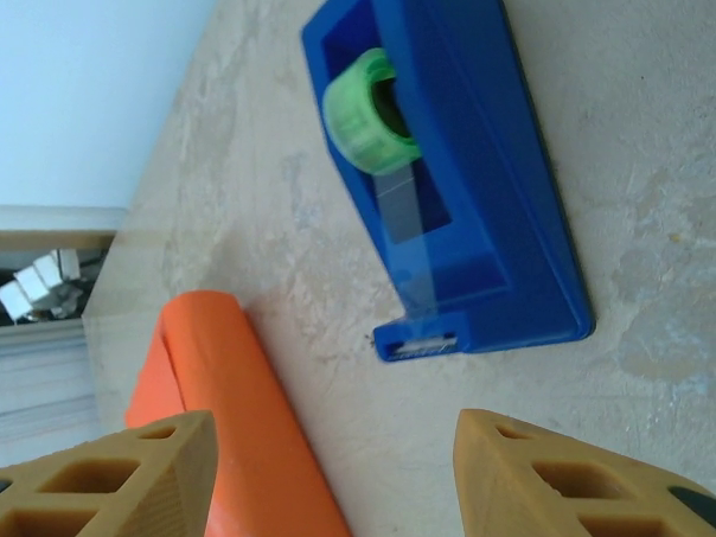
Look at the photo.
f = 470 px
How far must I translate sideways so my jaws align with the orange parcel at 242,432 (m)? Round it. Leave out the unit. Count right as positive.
-0.06
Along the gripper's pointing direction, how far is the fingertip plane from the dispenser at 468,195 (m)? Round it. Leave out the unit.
0.08
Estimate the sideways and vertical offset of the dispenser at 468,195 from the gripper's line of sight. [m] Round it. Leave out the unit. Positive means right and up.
[0.04, 0.02]
